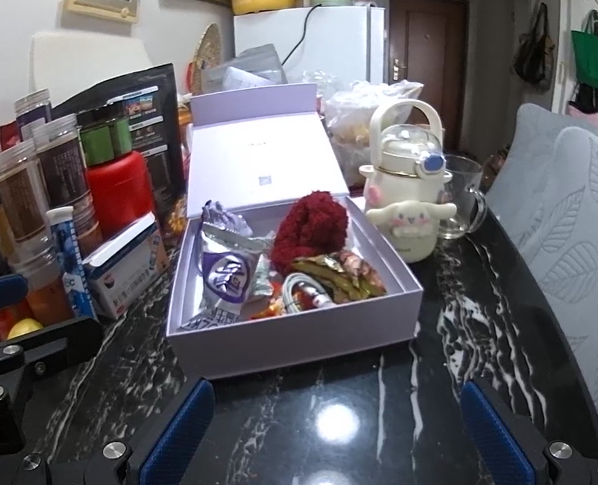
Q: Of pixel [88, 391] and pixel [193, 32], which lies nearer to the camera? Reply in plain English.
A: Of pixel [88, 391] and pixel [193, 32], the camera is closer to pixel [88, 391].
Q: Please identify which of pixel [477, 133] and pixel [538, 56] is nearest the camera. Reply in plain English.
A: Of the two, pixel [477, 133] and pixel [538, 56], the one nearest the camera is pixel [538, 56].
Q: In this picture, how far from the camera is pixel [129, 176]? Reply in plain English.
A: Pixel [129, 176] sits 0.4 metres from the camera.
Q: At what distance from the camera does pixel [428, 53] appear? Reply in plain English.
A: From where the picture was taken, pixel [428, 53] is about 3.2 metres away.
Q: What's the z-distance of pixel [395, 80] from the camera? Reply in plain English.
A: The camera sees pixel [395, 80] at a depth of 3.5 metres.
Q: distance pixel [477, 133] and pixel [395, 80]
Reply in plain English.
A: Going straight from pixel [477, 133] to pixel [395, 80] covers 1.1 metres.
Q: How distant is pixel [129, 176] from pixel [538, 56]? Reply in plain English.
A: The distance from pixel [538, 56] to pixel [129, 176] is 2.3 metres.
